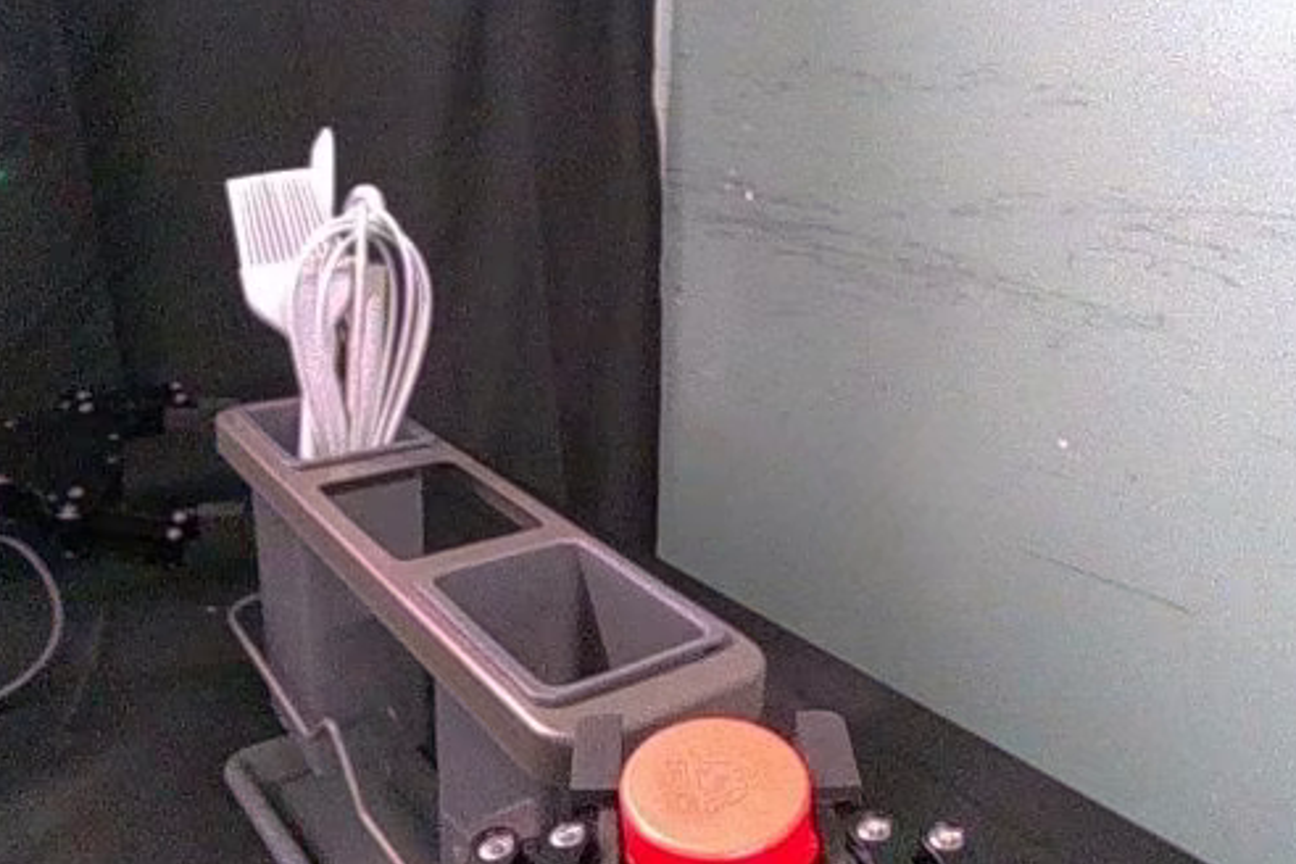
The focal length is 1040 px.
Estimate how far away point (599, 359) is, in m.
1.030
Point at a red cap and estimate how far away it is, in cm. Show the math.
Pixel: (712, 791)
Edge pixels: (622, 840), (815, 840)
Span in pixels = 815 − 622 = 193 px
Real span ≈ 2.4 cm
Distance = focal length × real span / span in pixels = 1040 × 2.4 / 193 = 12.9 cm
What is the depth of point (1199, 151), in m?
0.638
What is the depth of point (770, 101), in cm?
89.5
